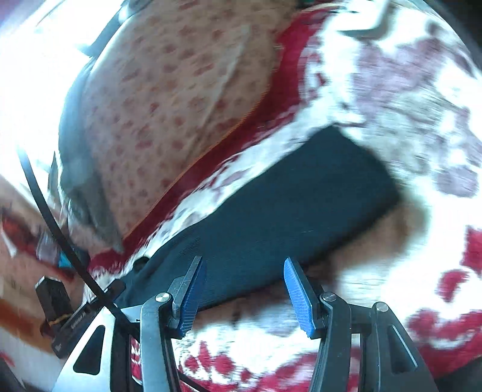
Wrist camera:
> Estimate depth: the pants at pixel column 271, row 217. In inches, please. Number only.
6.0
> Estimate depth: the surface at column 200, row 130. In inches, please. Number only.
15.6
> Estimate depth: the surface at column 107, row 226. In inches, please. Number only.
22.7
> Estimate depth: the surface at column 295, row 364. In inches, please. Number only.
4.0
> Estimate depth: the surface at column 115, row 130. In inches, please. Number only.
16.8
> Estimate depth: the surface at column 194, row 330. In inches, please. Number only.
7.3
